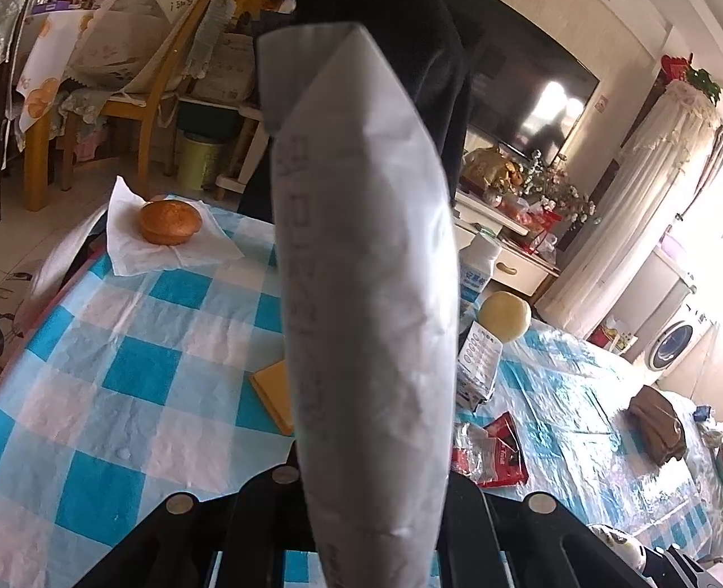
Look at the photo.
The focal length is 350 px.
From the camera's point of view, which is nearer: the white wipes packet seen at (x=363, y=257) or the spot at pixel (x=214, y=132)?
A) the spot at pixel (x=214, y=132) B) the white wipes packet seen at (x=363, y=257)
B
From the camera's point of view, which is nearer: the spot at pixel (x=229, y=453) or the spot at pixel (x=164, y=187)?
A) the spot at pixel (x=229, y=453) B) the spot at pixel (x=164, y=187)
A
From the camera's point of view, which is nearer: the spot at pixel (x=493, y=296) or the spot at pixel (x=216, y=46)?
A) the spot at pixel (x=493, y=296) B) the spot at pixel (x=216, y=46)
A
